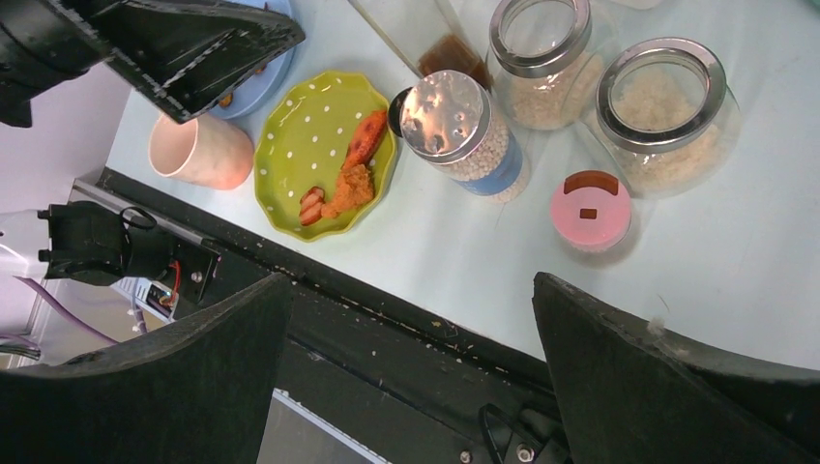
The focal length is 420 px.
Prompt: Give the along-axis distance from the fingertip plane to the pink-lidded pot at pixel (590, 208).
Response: approx. 90 millimetres

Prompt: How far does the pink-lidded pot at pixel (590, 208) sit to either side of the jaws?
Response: 108 millimetres right

